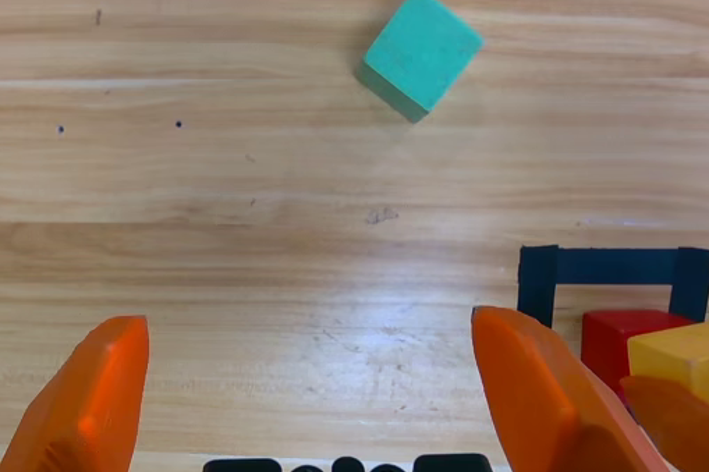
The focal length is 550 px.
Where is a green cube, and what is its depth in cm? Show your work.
Location: (425, 46)
Edge pixels: (384, 29), (452, 82)
Size in the image = √((452 − 384)² + (82 − 29)²) = 86 px
Actual size ≈ 3.9 cm
Distance = focal length × actual size / size in the image = 550 × 3.9 / 86 = 24.9 cm
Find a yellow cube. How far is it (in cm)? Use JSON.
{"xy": [686, 355], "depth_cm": 22.1}
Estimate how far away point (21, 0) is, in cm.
29.4
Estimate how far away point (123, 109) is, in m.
0.301
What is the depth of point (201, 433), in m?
0.332
